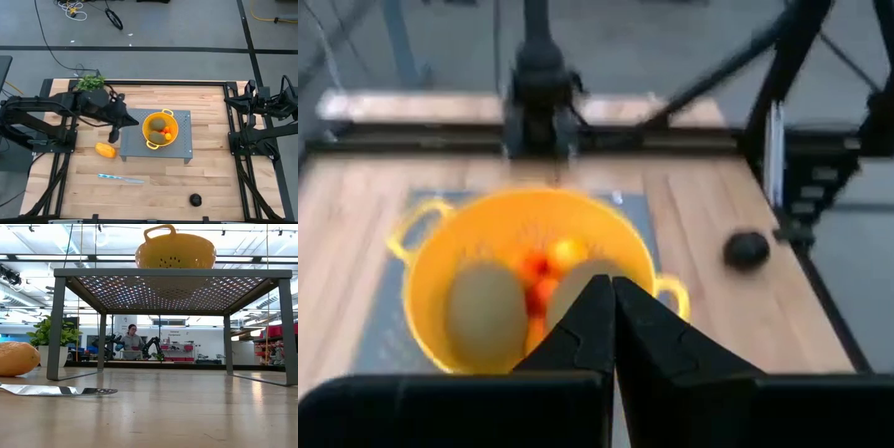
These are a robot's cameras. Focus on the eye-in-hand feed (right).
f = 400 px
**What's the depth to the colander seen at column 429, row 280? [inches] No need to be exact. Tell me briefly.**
Roughly 10 inches from the viewpoint.

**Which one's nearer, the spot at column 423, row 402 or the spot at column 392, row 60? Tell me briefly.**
The spot at column 423, row 402, I think.

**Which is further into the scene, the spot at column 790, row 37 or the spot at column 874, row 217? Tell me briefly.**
The more distant is the spot at column 874, row 217.

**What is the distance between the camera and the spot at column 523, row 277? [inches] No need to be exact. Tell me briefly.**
The camera is 11 inches from the spot at column 523, row 277.

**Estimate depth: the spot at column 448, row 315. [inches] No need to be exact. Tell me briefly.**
The spot at column 448, row 315 sits about 9 inches away.

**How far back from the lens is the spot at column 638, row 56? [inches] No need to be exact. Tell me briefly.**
108 inches from the camera.

